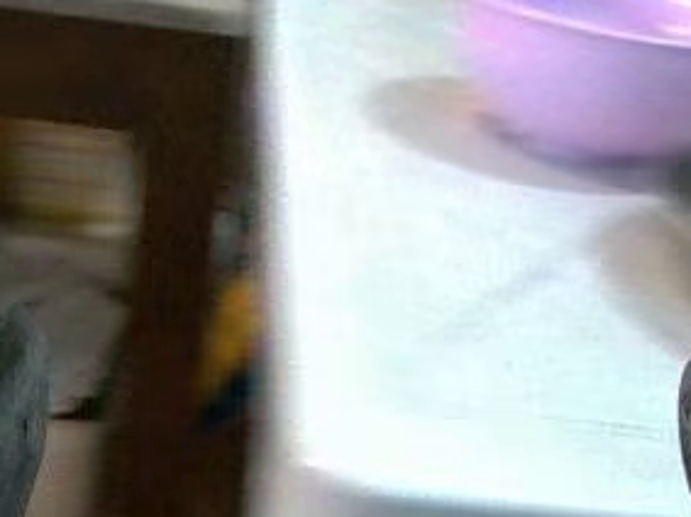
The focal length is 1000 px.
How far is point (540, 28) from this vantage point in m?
0.392

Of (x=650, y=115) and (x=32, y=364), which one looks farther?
(x=650, y=115)

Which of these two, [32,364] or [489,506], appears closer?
[32,364]

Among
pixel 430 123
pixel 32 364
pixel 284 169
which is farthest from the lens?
pixel 430 123

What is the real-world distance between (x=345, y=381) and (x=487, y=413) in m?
0.038

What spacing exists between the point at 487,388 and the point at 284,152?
0.167 m

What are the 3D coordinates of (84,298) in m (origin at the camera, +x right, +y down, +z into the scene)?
(-0.292, 0.045, 1.093)

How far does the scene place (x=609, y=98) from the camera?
39.6cm

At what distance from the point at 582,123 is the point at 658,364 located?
0.142 metres

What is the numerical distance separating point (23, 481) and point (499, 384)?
0.199 meters

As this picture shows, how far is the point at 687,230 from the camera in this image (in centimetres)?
32.4

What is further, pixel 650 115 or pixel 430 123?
pixel 430 123

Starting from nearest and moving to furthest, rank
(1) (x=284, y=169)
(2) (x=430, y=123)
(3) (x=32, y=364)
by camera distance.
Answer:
(3) (x=32, y=364) < (1) (x=284, y=169) < (2) (x=430, y=123)

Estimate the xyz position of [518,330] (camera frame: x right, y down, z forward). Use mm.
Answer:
(53, 22, 304)

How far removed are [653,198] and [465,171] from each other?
0.078 m

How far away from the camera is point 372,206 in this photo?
1.216ft

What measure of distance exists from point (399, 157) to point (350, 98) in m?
0.070

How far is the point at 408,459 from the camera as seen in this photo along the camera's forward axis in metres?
0.238

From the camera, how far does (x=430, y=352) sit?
0.285 m

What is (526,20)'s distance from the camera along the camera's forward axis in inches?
15.56

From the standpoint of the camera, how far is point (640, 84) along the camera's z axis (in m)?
0.389

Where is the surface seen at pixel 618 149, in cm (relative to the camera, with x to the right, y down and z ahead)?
(11.2, -4.5, 41.5)

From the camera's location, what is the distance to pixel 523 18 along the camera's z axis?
39.5 centimetres
